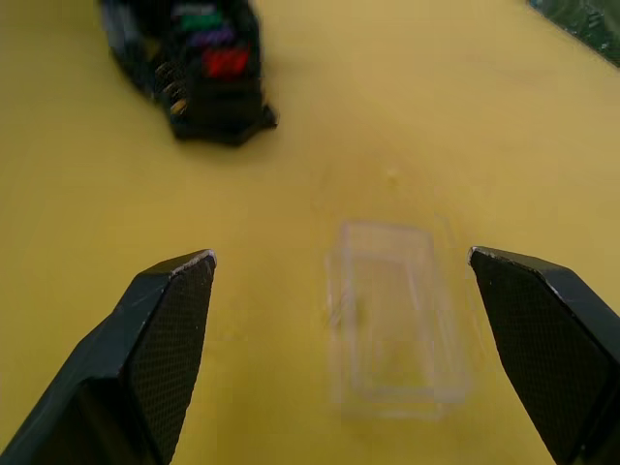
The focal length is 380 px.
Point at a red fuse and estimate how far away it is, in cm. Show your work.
Location: (227, 62)
Opposite edges: (202, 63), (246, 63)
Apparent span = 246 − 202 = 44 px
Actual span ≈ 2.0 cm
Depth = focal length × actual span ÷ apparent span = 380 × 2.0 ÷ 44 = 17.3 cm
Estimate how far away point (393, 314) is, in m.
0.144
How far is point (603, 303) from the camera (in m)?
0.066
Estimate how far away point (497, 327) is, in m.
0.090
